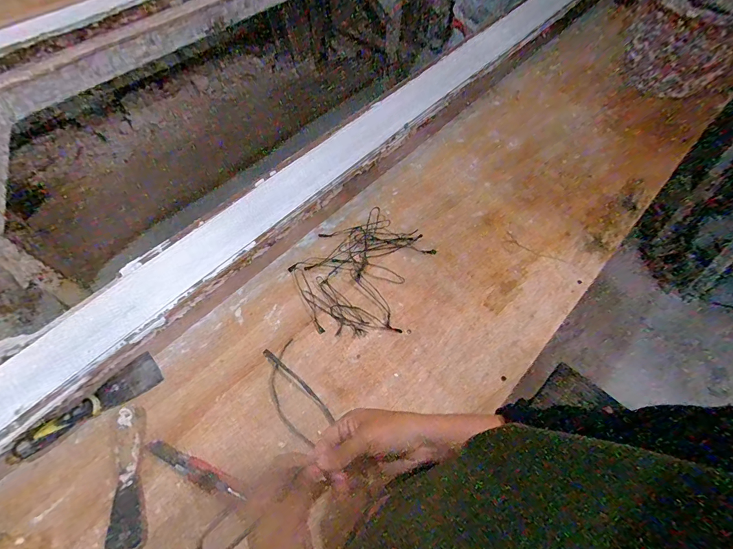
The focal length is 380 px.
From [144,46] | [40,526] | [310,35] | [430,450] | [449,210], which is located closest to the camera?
[430,450]

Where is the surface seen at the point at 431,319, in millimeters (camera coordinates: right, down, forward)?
(108, 74, 623)

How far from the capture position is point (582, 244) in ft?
2.280

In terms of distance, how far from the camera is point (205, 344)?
597 mm

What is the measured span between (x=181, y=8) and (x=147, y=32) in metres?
0.135

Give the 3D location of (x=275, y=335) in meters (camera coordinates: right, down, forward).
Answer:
(-0.145, 0.098, 0.602)

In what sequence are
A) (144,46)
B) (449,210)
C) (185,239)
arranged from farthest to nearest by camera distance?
1. (144,46)
2. (449,210)
3. (185,239)

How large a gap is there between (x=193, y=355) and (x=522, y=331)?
0.523m

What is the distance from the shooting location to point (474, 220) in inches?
28.64

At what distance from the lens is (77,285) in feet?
4.723

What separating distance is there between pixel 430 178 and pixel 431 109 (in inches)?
6.43

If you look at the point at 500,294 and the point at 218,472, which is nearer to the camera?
the point at 218,472

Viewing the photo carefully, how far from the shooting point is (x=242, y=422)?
0.535m

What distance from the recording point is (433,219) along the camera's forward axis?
723mm

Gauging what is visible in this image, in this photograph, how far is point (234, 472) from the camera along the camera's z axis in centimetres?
50.0

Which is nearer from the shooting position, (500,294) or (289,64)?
(500,294)

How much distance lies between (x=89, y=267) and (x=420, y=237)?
4.693ft

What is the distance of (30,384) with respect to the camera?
0.508 metres

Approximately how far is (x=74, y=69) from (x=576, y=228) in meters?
1.349

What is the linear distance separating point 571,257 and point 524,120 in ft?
1.383

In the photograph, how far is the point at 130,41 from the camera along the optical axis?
1.119m

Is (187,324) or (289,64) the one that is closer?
(187,324)

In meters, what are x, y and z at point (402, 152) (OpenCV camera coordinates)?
(0.076, -0.259, 0.803)
